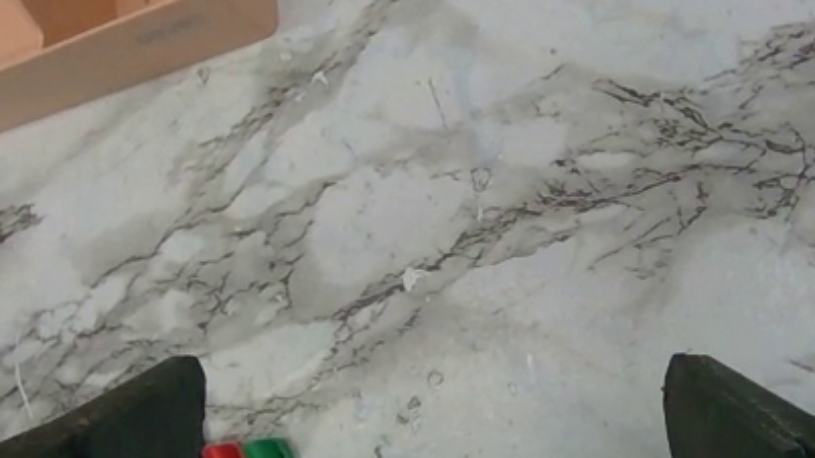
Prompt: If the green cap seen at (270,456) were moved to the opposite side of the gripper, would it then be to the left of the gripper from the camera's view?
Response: no

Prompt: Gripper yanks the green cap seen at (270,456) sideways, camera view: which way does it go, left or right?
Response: right

